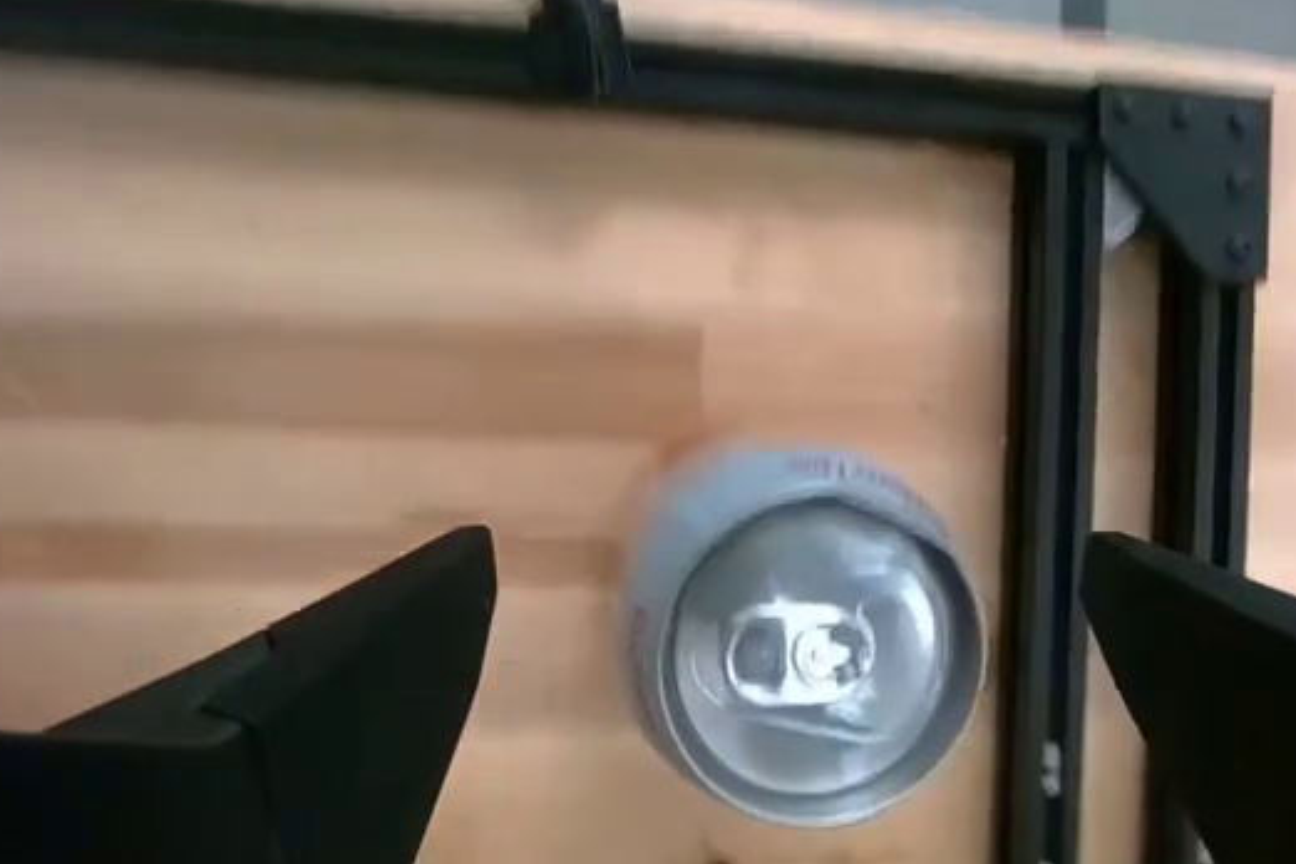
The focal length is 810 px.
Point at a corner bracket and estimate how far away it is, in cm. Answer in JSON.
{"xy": [1188, 180], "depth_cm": 25.7}
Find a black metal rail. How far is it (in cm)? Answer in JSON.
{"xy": [1053, 448], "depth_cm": 25.9}
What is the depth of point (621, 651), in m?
0.249
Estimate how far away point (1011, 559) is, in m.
0.269
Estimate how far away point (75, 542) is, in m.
0.225
